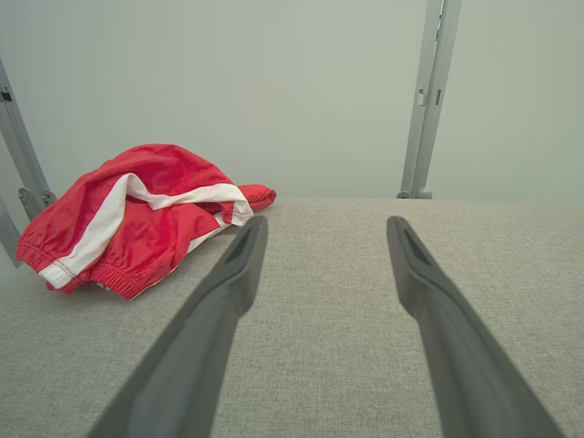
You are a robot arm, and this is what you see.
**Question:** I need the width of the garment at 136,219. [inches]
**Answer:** Around 5.1 in

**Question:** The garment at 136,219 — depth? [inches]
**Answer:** Around 11.6 in

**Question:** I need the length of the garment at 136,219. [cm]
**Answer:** Around 19.8 cm

